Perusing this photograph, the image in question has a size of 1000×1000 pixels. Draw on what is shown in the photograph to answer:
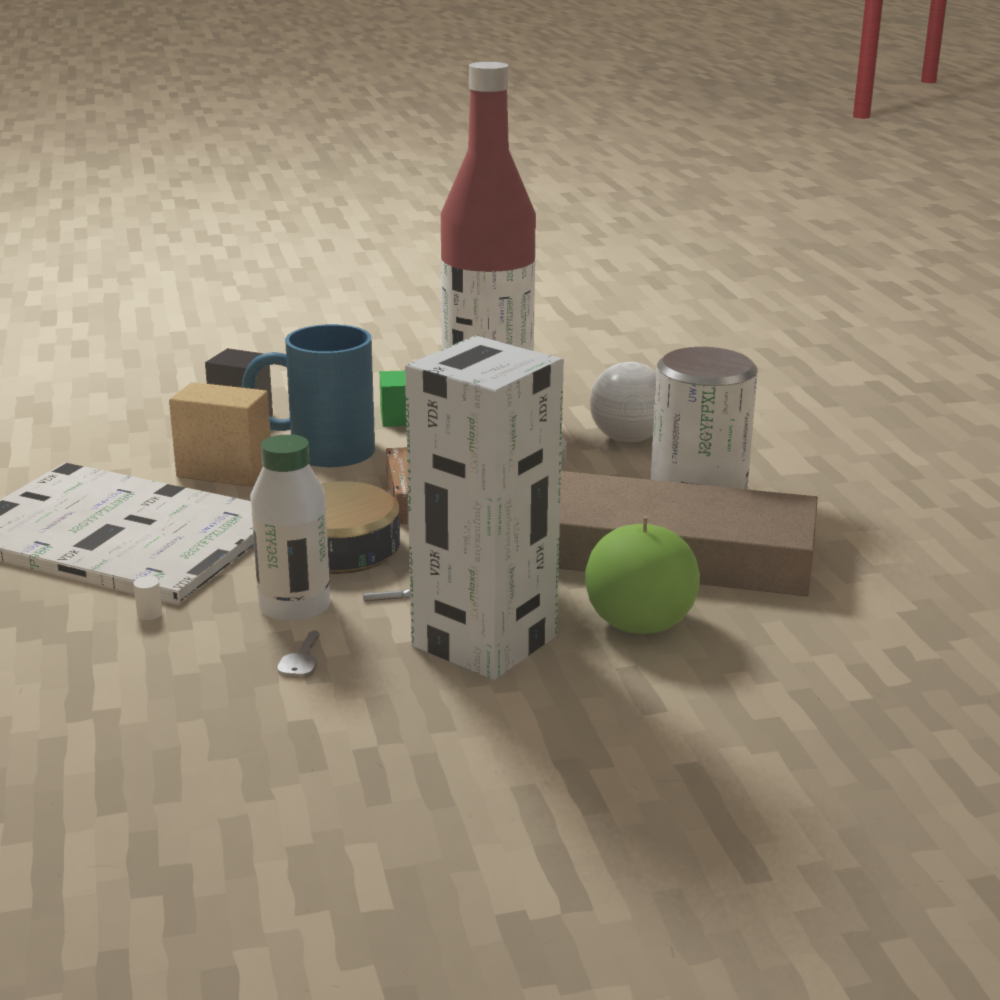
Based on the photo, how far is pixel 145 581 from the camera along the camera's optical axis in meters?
0.977

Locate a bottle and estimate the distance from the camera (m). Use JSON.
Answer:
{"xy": [290, 532], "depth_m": 0.952}

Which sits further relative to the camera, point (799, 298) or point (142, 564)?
point (799, 298)

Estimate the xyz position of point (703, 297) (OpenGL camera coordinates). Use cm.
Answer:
(21.7, 21.6, -160.1)

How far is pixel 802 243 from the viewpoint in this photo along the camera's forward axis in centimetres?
179.1

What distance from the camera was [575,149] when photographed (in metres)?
2.241

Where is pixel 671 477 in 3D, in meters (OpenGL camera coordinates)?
(0.128, 0.017, -1.118)

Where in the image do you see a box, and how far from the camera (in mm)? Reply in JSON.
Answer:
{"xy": [484, 502], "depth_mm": 869}

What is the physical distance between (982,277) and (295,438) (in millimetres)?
1000

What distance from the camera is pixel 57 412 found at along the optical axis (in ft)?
4.264

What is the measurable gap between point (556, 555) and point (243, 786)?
0.243 metres

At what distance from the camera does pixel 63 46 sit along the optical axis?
10.078ft

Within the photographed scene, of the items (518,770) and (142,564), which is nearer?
(518,770)

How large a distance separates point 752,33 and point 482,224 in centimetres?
235.0

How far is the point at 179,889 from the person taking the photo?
742 millimetres

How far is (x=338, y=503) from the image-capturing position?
41.69 inches

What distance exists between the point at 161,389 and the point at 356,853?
686 mm

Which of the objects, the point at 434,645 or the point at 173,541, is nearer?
the point at 434,645

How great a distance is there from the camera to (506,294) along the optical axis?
1.183 metres
